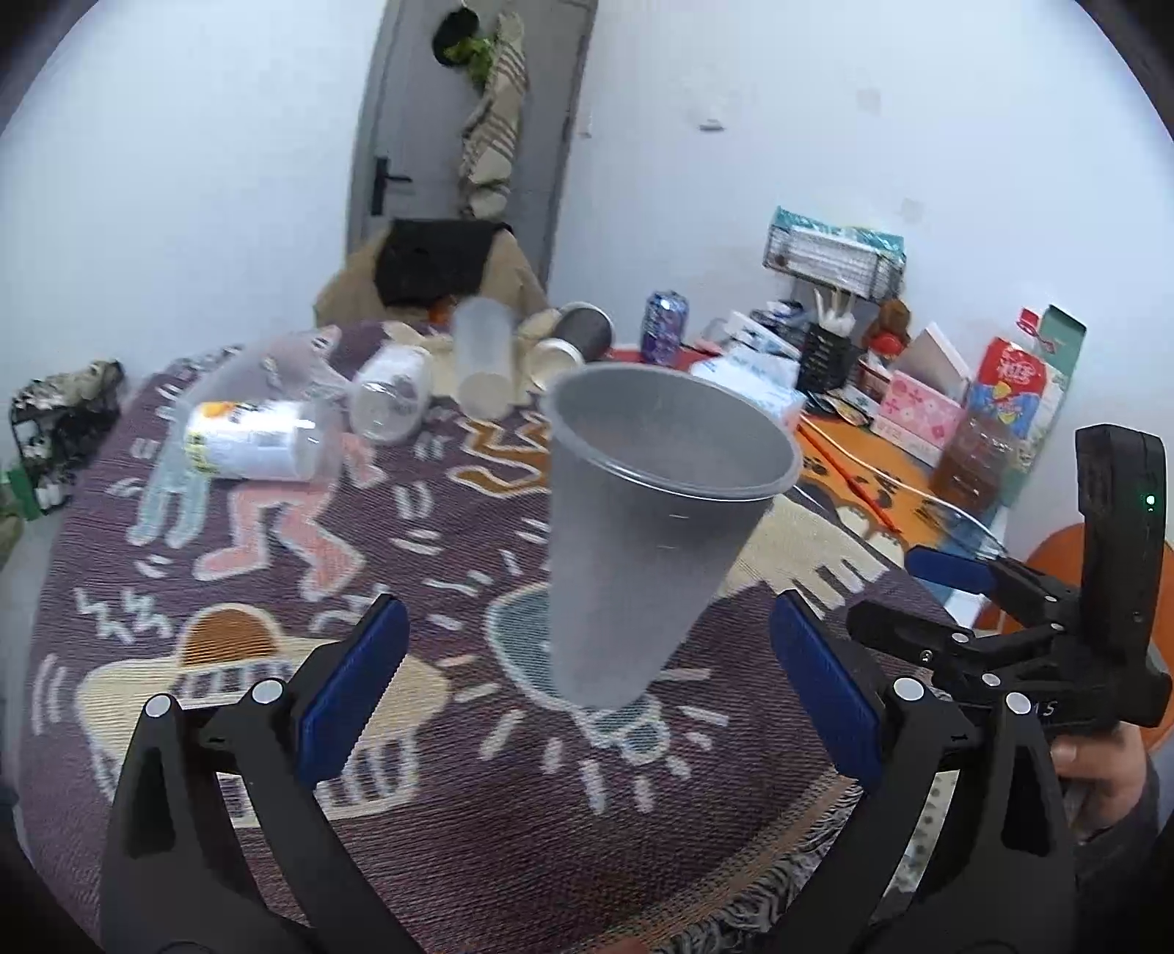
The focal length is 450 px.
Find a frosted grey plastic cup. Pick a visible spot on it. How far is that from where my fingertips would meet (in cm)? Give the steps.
Where the fingertips would meet: at (586, 588), depth ≈ 13.1 cm
Frosted grey plastic cup: at (662, 445), depth ≈ 18.1 cm
Forward = object depth − fingertip depth = 18.1 − 13.1 = 5.0 cm
Right of the fingertips ≈ 3.1 cm
Down from the fingertips ≈ -4.5 cm
Total distance = √(forward² + right² + down²) = √(5.0² + 3.1² + (-4.5)²) = 7.4 cm
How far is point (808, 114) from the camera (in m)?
0.738
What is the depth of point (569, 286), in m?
1.795
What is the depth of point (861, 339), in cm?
75.0
